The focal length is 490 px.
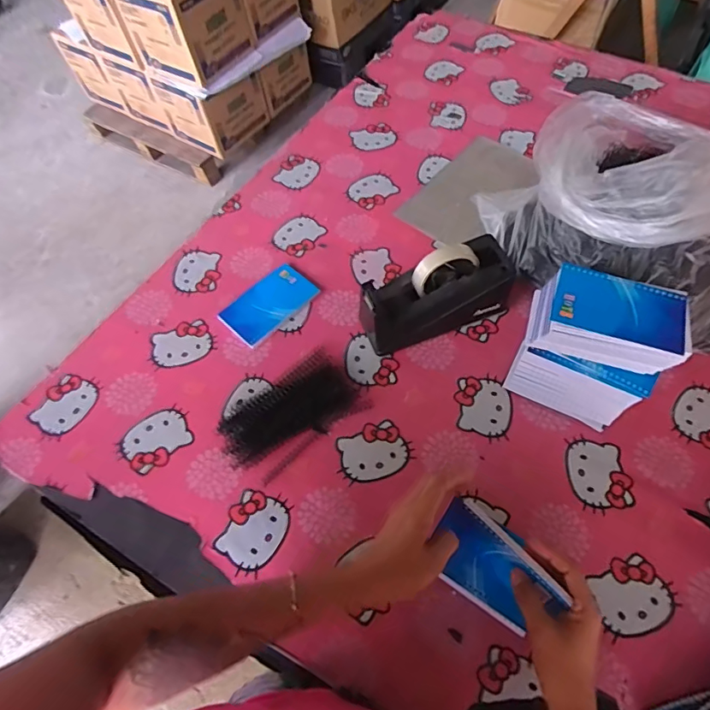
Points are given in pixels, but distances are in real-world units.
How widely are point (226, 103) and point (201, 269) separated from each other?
5.332 ft

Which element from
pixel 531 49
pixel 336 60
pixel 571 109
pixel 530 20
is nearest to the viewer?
pixel 571 109

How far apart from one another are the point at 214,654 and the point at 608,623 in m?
0.392

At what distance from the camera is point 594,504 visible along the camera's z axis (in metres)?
0.552

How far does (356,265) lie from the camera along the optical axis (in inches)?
30.01

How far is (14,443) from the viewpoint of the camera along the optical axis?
0.674 metres

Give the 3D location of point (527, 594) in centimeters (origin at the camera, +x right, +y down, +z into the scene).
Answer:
(16.3, 22.6, 45.0)

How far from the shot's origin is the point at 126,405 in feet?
2.207

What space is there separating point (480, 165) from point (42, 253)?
2069 mm

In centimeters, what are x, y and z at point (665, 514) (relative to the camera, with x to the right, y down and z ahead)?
(36.0, 18.4, 53.6)

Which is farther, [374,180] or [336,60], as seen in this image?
[336,60]

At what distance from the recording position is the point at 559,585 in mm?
440

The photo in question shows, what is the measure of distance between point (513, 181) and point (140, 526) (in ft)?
2.453

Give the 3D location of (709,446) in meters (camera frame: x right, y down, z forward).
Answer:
(0.441, 0.113, 0.569)

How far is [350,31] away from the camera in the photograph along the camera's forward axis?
243.8cm

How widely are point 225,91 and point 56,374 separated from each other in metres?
1.744

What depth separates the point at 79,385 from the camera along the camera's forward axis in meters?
0.703

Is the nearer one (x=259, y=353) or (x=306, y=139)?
(x=259, y=353)

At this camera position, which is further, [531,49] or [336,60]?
[336,60]

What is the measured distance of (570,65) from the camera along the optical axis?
3.219ft

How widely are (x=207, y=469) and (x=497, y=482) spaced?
1.156ft

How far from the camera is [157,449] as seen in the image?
64.0cm

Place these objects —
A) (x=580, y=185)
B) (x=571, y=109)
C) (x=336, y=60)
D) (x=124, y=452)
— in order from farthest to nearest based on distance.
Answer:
(x=336, y=60)
(x=571, y=109)
(x=124, y=452)
(x=580, y=185)
